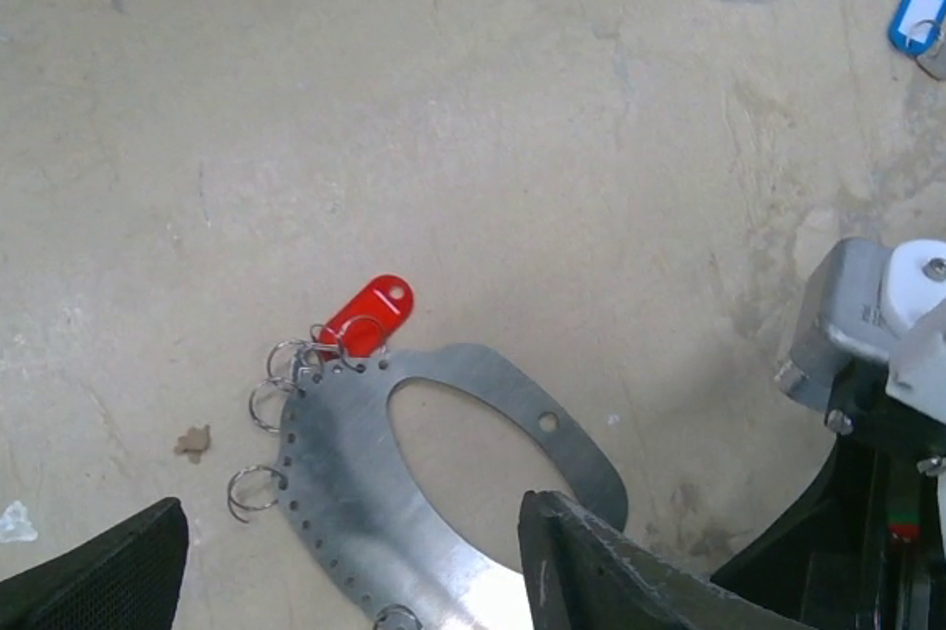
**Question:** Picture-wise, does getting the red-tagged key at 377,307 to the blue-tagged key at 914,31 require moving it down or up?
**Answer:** up

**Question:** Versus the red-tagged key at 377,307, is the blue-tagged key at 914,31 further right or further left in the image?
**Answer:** right

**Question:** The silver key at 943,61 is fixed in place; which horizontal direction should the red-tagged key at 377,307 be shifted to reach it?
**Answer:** right

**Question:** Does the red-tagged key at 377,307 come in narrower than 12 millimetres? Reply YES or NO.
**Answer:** NO

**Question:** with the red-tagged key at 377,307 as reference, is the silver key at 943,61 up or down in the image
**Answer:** up

